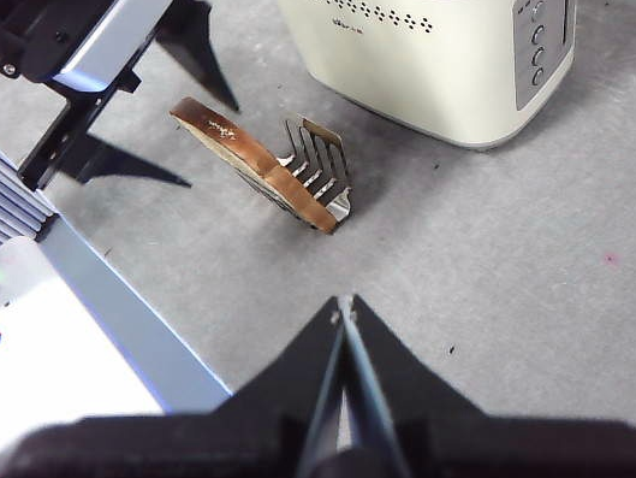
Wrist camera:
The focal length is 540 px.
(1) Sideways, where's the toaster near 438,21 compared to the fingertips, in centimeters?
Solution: Something like 6.0cm right.
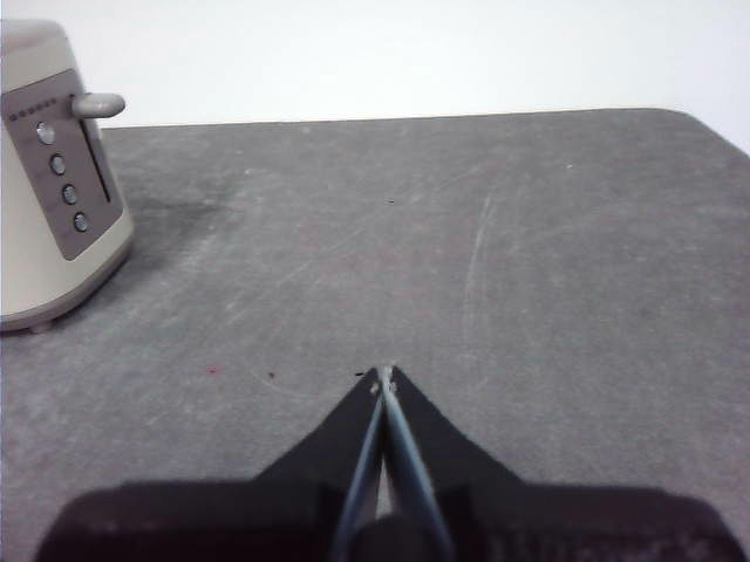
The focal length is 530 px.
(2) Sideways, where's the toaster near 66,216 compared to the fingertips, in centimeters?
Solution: Something like 21.1cm left.
